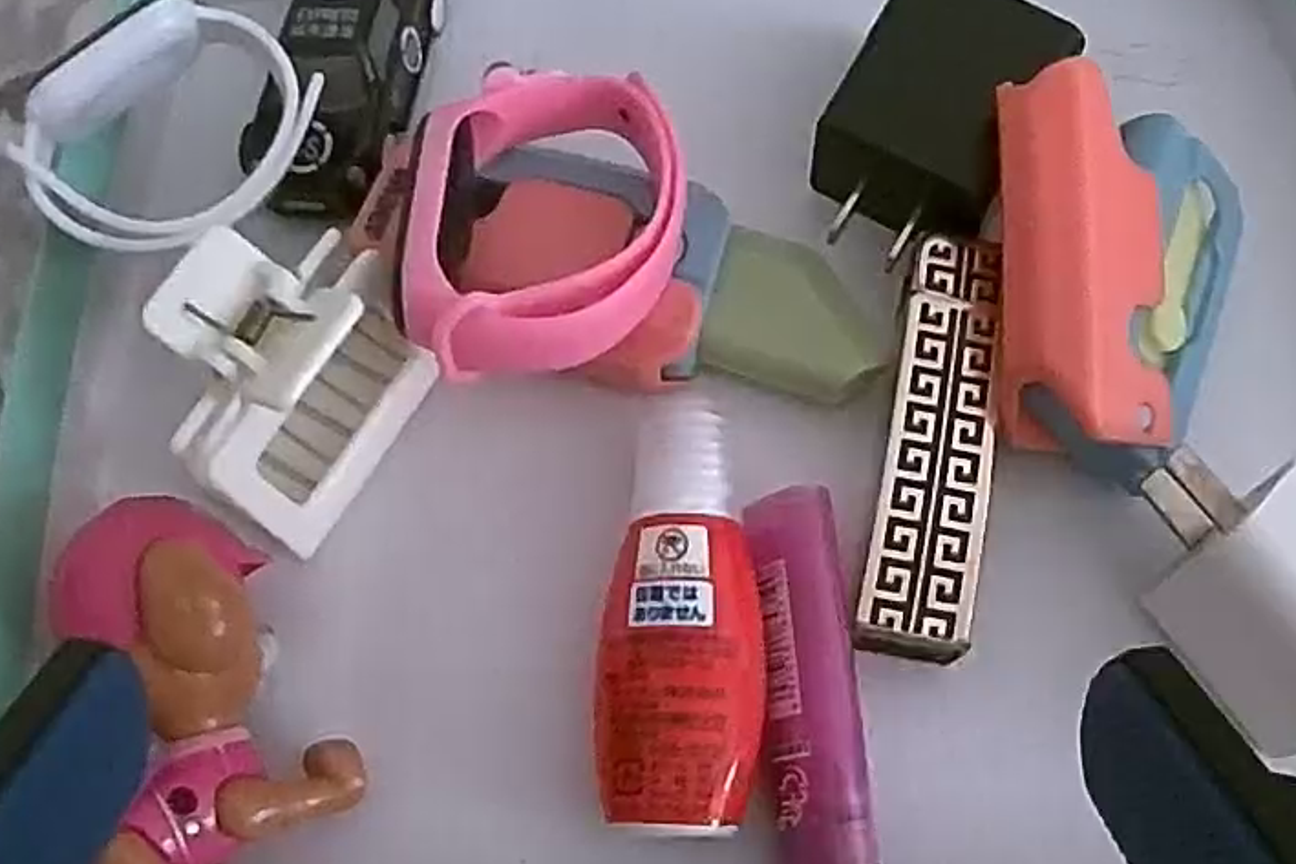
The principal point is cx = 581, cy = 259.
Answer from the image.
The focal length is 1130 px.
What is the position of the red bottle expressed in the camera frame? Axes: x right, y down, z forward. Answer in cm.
1.2, 5.1, 17.2
